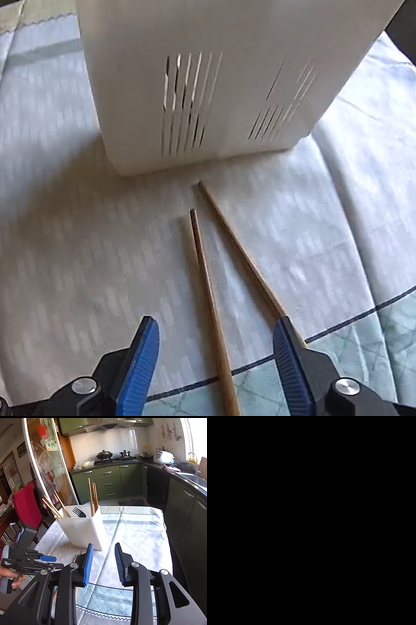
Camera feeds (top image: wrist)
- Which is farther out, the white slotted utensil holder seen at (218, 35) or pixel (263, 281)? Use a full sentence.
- For the white slotted utensil holder seen at (218, 35) versus pixel (263, 281), the deeper object is pixel (263, 281).
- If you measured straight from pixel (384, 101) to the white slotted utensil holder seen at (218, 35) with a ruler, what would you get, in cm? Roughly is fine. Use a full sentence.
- The direct distance between pixel (384, 101) and the white slotted utensil holder seen at (218, 35) works out to 24 centimeters.
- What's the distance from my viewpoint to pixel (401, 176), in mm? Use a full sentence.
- The distance from the camera to pixel (401, 176) is 236 millimeters.
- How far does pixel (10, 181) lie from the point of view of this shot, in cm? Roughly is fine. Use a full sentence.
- The distance between the lens and pixel (10, 181) is 19 centimeters.
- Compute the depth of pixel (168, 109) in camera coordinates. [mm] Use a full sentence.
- Pixel (168, 109) is at a depth of 147 millimeters.
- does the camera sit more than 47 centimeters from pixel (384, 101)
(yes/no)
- No
